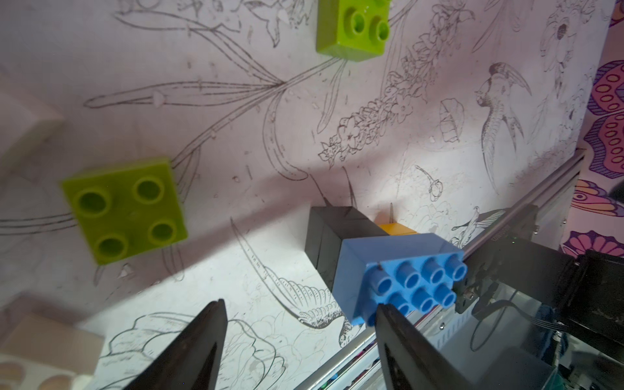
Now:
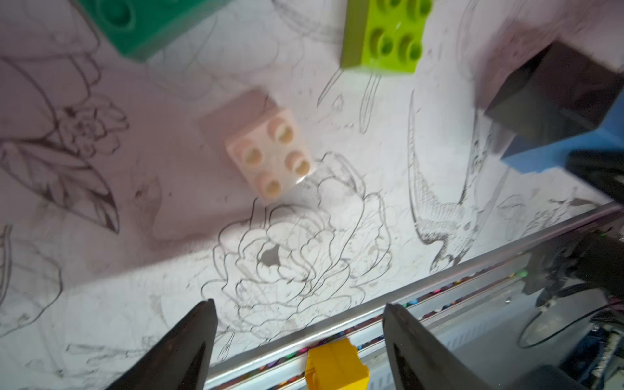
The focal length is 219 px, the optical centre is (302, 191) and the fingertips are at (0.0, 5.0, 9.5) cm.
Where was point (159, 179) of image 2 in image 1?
out of view
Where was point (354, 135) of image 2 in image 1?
[168, 288]
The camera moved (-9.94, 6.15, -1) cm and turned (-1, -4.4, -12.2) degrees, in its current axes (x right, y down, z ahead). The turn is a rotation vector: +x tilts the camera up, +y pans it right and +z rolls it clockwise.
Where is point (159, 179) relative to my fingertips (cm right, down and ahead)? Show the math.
In image 1: out of view, so can't triangulate
Depth by eye: about 10.3 cm
Right of the camera = (x - centre x) * depth / focal length = (159 - 302) * 10.3 / 219 = -6.7 cm
Down from the camera = (y - centre y) * depth / focal length = (179 - 191) * 10.3 / 219 = -0.6 cm
Offset = (right, down, depth) - fingertips = (-6.7, -0.6, 10.3) - (0.0, 5.0, 9.5) = (-6.7, -5.6, 0.8) cm
Is that point where the fingertips would close? no
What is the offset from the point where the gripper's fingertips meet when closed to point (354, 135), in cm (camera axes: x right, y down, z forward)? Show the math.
In image 1: (168, 288)
Lens distortion: small
Corrected for the turn = (168, 288) rotated by (1, 4.4, 12.2) degrees = (175, 252)
Disparity in x = 175 - 354 = -179 px
Pixels from centre = 175 - 302 = -127 px
Depth = (focal length * move right - pixels from centre * move ahead) / disparity = (219 * (-9.94) - (-127) * (-1)) / (-179) = (-2176.86 - 127) / (-179) = -2303.86 / (-179) = 12.9 cm
Right of the camera: about 3.0 cm
Down from the camera: about -3.1 cm
Offset = (right, down, depth) - fingertips = (3.0, -3.1, 12.9) - (0.0, 5.0, 9.5) = (3.0, -8.1, 3.4) cm
Is that point where the fingertips would close? no
